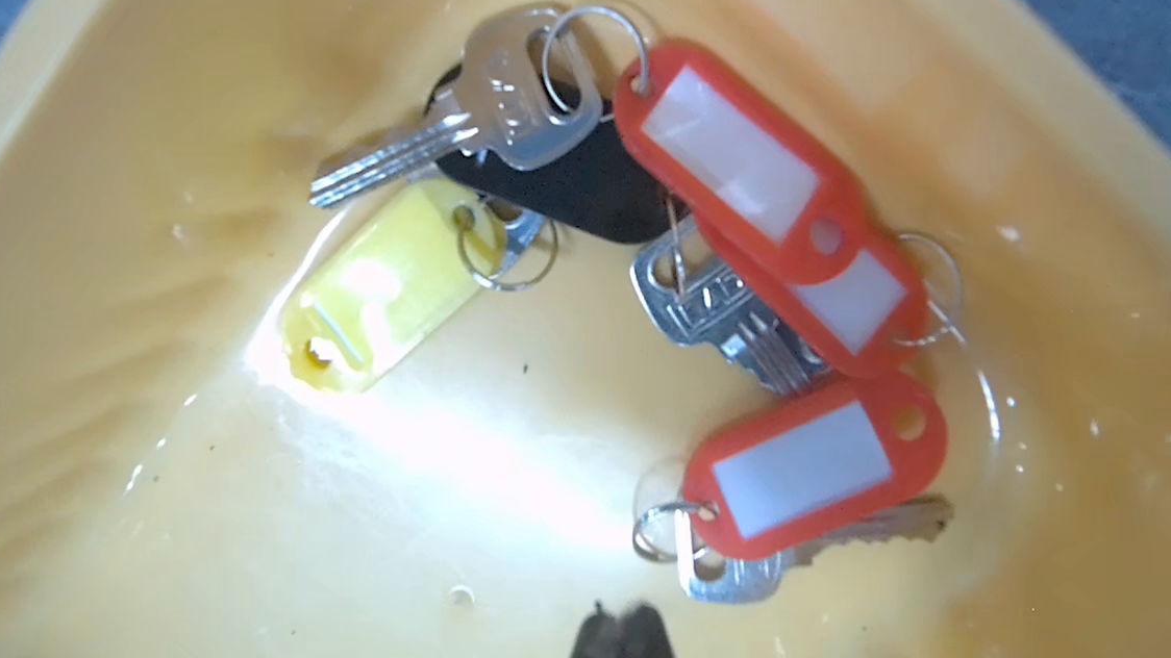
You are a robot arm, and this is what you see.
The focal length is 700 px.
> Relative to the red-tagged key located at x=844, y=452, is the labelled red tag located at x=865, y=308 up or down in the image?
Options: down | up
up
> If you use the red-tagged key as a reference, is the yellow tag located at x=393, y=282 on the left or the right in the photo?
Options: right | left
left
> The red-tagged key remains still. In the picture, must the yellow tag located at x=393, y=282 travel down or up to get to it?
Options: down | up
down
